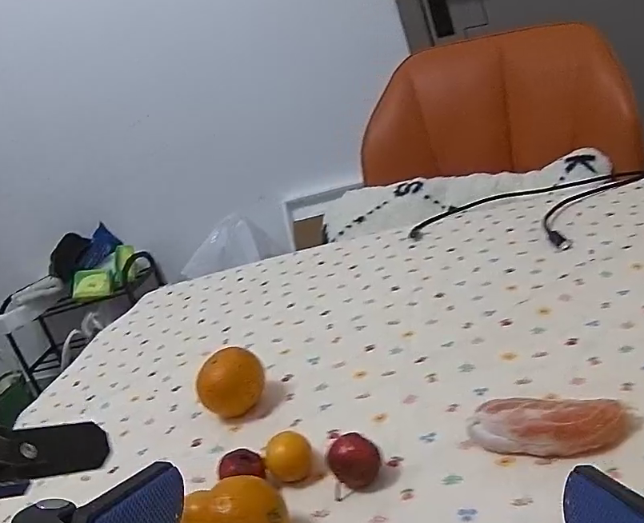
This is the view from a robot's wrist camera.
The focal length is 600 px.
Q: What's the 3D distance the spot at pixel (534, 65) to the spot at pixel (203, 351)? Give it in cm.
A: Close to 72.9 cm.
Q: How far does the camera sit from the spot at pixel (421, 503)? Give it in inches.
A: That's 9.4 in.
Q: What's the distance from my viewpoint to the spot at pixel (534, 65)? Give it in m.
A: The depth is 0.898 m.
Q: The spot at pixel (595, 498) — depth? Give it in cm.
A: Close to 10.5 cm.
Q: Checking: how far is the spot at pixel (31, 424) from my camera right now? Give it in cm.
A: Maybe 43.6 cm.
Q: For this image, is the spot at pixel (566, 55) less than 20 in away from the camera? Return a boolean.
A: false
